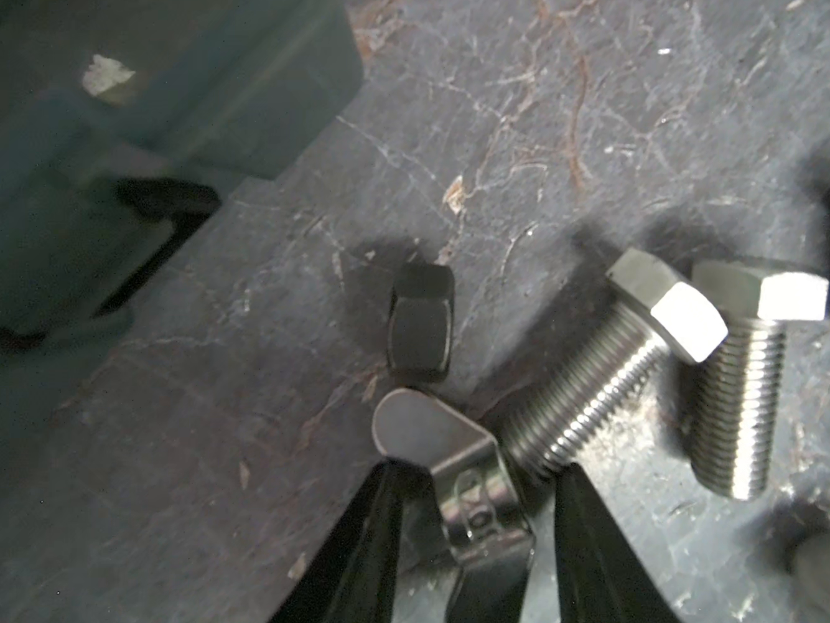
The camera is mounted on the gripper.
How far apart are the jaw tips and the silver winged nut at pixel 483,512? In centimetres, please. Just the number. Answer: 0.9
